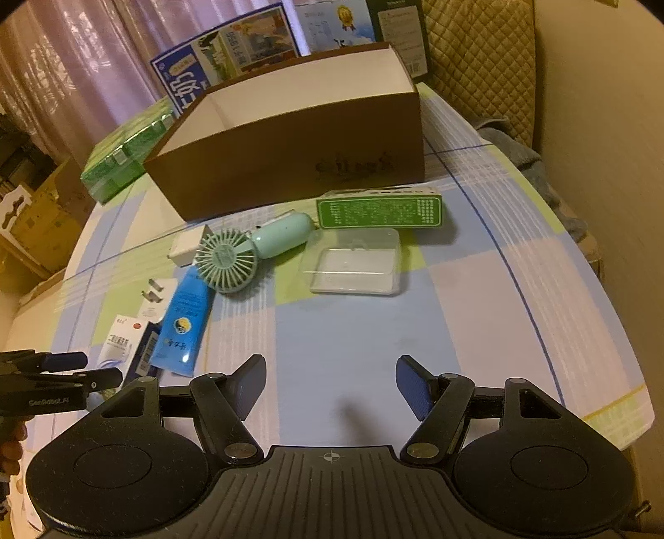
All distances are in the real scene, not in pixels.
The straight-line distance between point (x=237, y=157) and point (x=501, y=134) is 636 mm.
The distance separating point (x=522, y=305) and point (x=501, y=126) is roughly 660 mm.
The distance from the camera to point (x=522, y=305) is 229 mm.
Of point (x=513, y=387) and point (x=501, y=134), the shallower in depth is point (x=513, y=387).
